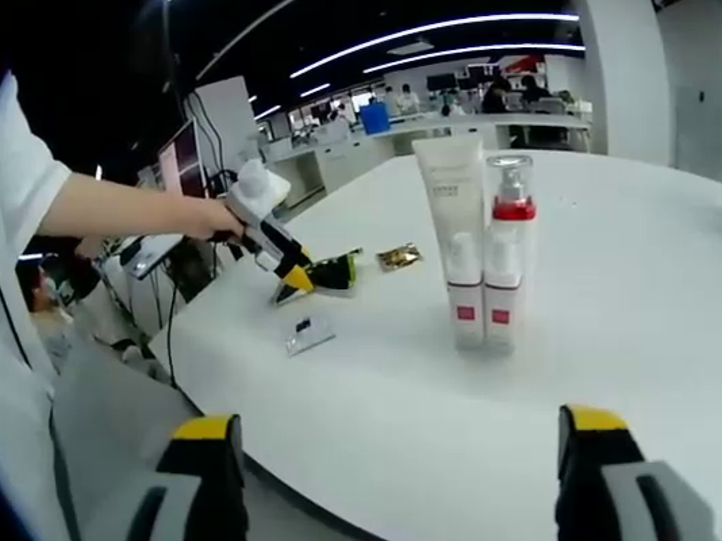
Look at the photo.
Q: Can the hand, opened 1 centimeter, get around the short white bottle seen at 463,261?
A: no
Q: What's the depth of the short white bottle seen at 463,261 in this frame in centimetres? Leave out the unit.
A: 21.3
